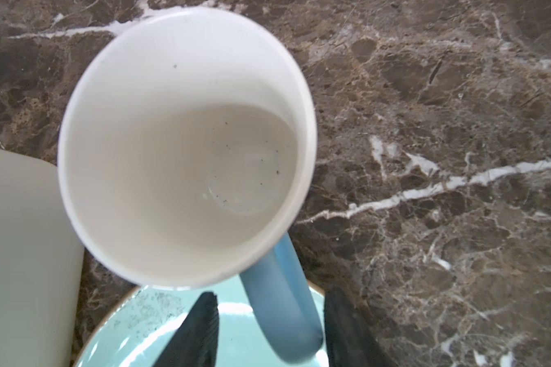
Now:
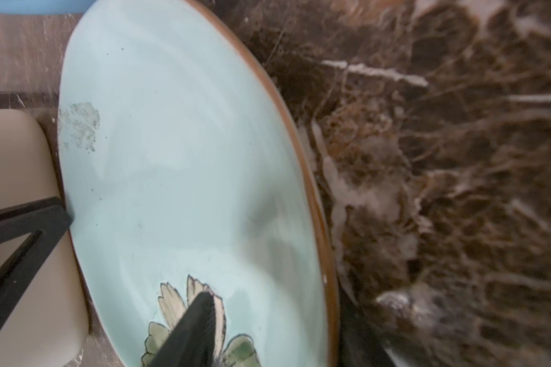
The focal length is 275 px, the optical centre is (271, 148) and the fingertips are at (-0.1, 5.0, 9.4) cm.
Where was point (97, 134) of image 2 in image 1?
[163, 324]
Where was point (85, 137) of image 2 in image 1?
[146, 322]
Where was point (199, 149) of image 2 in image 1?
out of view
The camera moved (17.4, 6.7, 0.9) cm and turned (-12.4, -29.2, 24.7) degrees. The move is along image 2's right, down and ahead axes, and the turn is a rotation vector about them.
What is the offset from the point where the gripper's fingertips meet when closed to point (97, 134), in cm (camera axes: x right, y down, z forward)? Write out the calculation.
Same point in image 1: (163, 324)
Lens distortion: small
Without the rotation = (163, 324) rotated by (12.4, 29.2, -24.7) degrees = (370, 246)
Parallax in x = 370 - 97 = 273 px
Pixels from centre = 370 - 271 = 99 px
Depth = (focal length × move right - pixels from centre × move ahead) / parallax = (275 × 17.4 - 99 × 0.9) / 273 = (4785 - 89.1) / 273 = 4695.9 / 273 = 17.2 cm
Right of the camera = (x - centre x) × depth / focal length = (97 - 271) × 17.2 / 275 = -10.9 cm
Down from the camera = (y - centre y) × depth / focal length = (134 - 148) × 17.2 / 275 = -0.9 cm
Offset = (right, down, depth) - fingertips = (-10.9, -0.9, 17.2) - (-0.1, 5.0, 9.4) = (-10.8, -5.9, 7.8) cm
Between the fingers? no
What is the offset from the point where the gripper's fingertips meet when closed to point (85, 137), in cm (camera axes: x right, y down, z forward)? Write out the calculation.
Same point in image 1: (146, 322)
Lens distortion: small
Without the rotation = (146, 322) rotated by (12.4, 29.2, -24.7) degrees = (355, 247)
Parallax in x = 355 - 85 = 270 px
Pixels from centre = 355 - 271 = 84 px
Depth = (focal length × move right - pixels from centre × move ahead) / parallax = (275 × 17.4 - 84 × 0.9) / 270 = (4785 - 75.6) / 270 = 4709.4 / 270 = 17.4 cm
Right of the camera = (x - centre x) × depth / focal length = (85 - 271) × 17.4 / 275 = -11.8 cm
Down from the camera = (y - centre y) × depth / focal length = (137 - 148) × 17.4 / 275 = -0.7 cm
Offset = (right, down, depth) - fingertips = (-11.8, -0.7, 17.4) - (-0.1, 5.0, 9.4) = (-11.7, -5.7, 8.0) cm
Between the fingers? no
